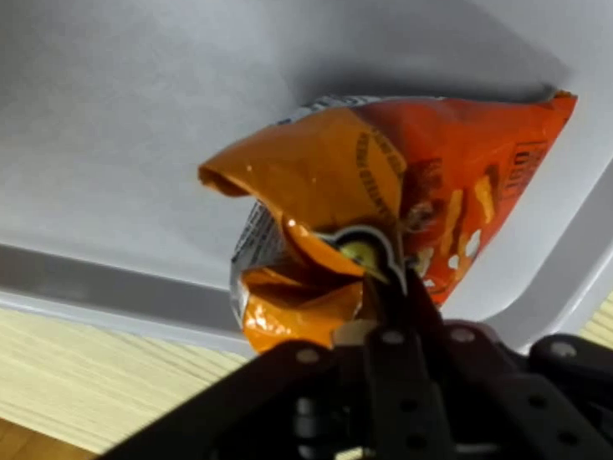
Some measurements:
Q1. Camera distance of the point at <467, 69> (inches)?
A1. 7.5

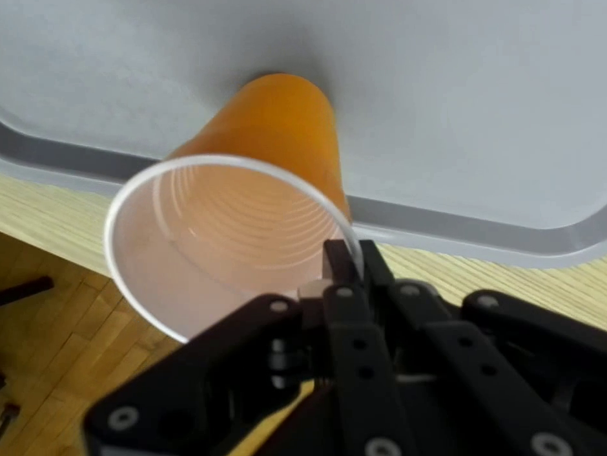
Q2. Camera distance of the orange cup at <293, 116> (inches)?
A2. 7.0

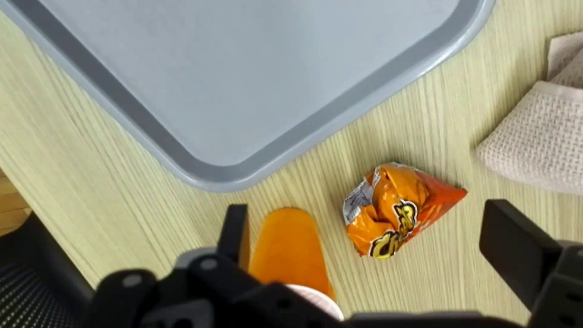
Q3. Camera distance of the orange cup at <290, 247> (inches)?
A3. 14.4

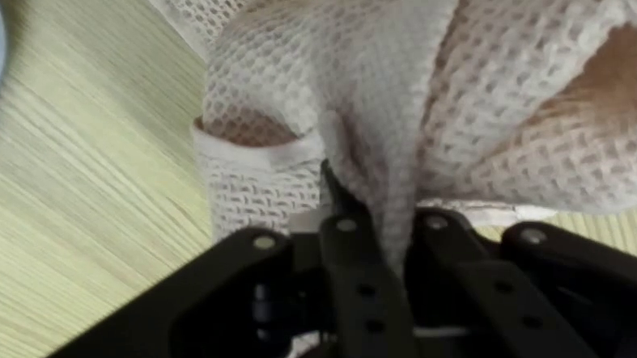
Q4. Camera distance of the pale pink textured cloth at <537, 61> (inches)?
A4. 5.1

